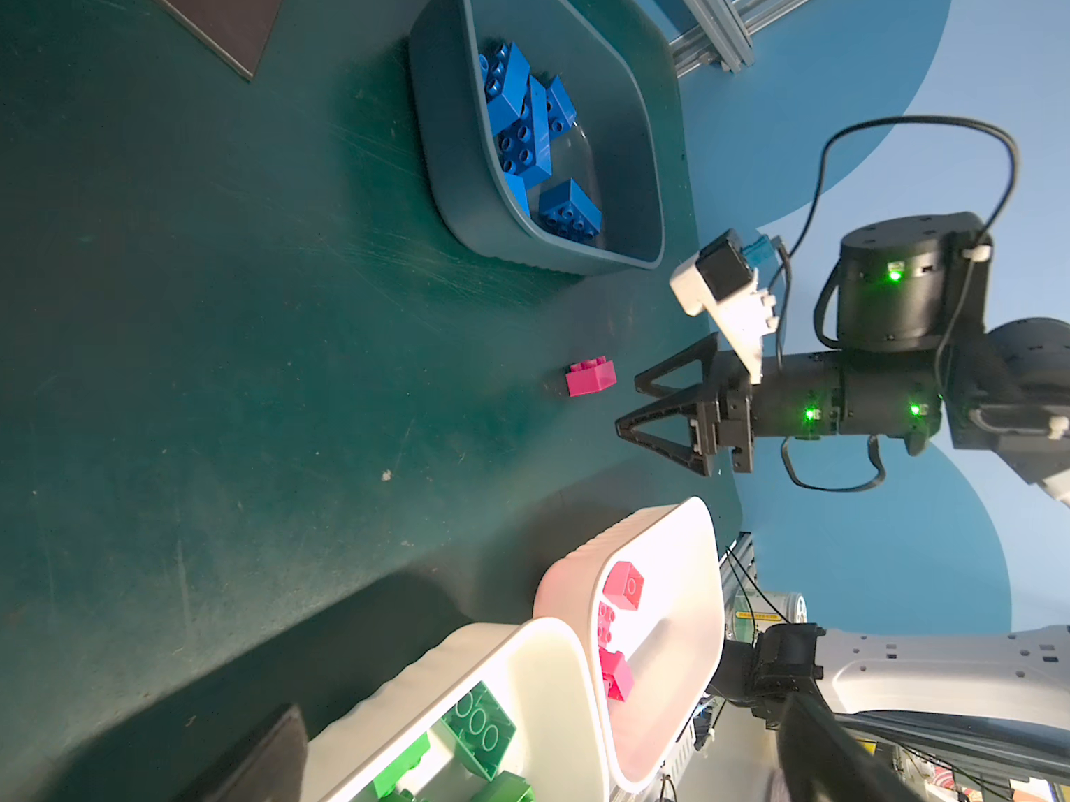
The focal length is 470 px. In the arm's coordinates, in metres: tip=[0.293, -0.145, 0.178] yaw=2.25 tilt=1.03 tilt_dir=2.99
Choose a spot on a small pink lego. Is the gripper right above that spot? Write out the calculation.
Small pink lego: pixel (590, 376)
Going straight down, the gripper lands at: (230, 607)
Offset right in the picture ~ 0.246 m
Offset up in the picture ~ 0.141 m
Picture right, in the arm's axes = (cos(yaw), sin(yaw)) = (cos(2.25), sin(2.25)) = (-0.628, 0.778)
Picture up, in the arm's axes = (-sin(yaw), cos(yaw)) = (-0.778, -0.628)
Move = offset right * picture right + offset up * picture up = 0.246 * (-0.628, 0.778) + 0.141 * (-0.778, -0.628) = (-0.264, 0.103) m
New position = tip + move = (0.293, -0.145) + (-0.264, 0.103) = (0.029, -0.042) m
Distance to move = sqrt((-0.264)**2 + 0.103**2) = 0.283 m
Lined up (within 0.02 m)? 0.283 >= 0.02, so no
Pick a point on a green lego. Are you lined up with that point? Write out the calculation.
Green lego: pixel (479, 725)
Going straight down, the gripper lands at: (230, 607)
Offset right in the picture ~ 0.127 m
Offset up in the picture ~ -0.077 m
Picture right, in the arm's axes = (cos(yaw), sin(yaw)) = (cos(2.25), sin(2.25)) = (-0.628, 0.778)
Picture up, in the arm's axes = (-sin(yaw), cos(yaw)) = (-0.778, -0.628)
Move = offset right * picture right + offset up * picture up = 0.127 * (-0.628, 0.778) + (-0.077) * (-0.778, -0.628) = (-0.020, 0.147) m
New position = tip + move = (0.293, -0.145) + (-0.020, 0.147) = (0.273, 0.002) m
Distance to move = sqrt((-0.020)**2 + 0.147**2) = 0.148 m
Lined up (within 0.02 m)? 0.148 >= 0.02, so no
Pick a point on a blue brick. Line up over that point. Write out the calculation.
Blue brick: pixel (562, 114)
Going straight down, the gripper lands at: (230, 607)
Offset right in the picture ~ 0.188 m
Offset up in the picture ~ 0.324 m
Picture right, in the arm's axes = (cos(yaw), sin(yaw)) = (cos(2.25), sin(2.25)) = (-0.628, 0.778)
Picture up, in the arm's axes = (-sin(yaw), cos(yaw)) = (-0.778, -0.628)
Move = offset right * picture right + offset up * picture up = 0.188 * (-0.628, 0.778) + 0.324 * (-0.778, -0.628) = (-0.370, -0.057) m
New position = tip + move = (0.293, -0.145) + (-0.370, -0.057) = (-0.077, -0.202) m
Distance to move = sqrt((-0.370)**2 + (-0.057)**2) = 0.374 m
Lined up before moving (within 0.02 m)? 0.374 >= 0.02, so no
